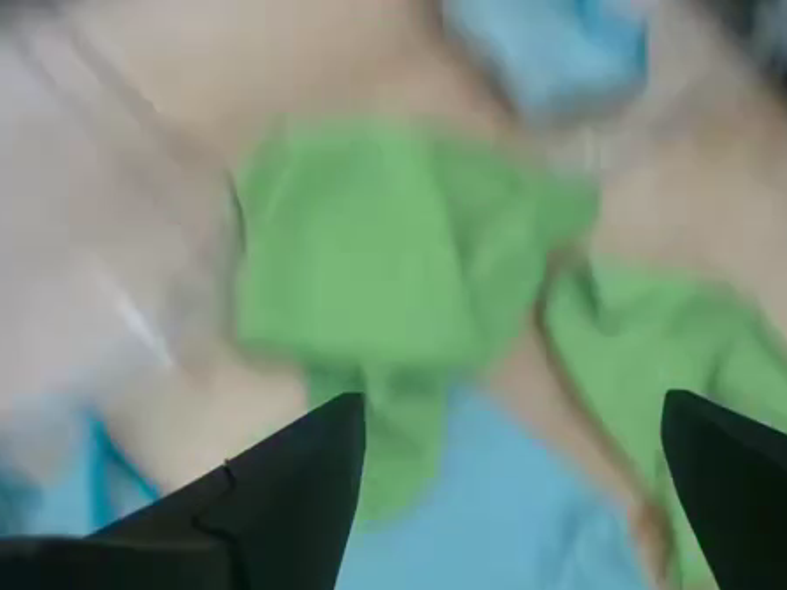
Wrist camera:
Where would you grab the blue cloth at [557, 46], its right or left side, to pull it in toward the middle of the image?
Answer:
left
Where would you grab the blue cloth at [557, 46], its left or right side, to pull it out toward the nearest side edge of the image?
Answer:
right
